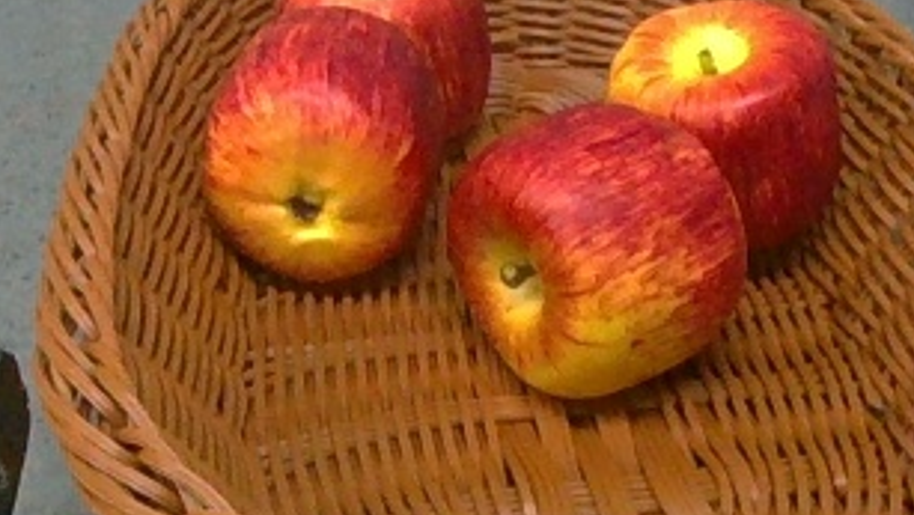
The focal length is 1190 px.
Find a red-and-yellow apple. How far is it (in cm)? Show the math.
Position in the image: (328, 114)
Endpoints: (281, 271), (366, 14)
Apparent size = sqrt((366 - 281)^2 + (271 - 14)^2) = 271 px
Real size: about 7.4 cm
Depth = focal length * real size / apparent size = 1190 * 7.4 / 271 = 32.5 cm
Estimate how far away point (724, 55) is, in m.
0.321
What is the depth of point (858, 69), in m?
0.358
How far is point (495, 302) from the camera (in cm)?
28.7
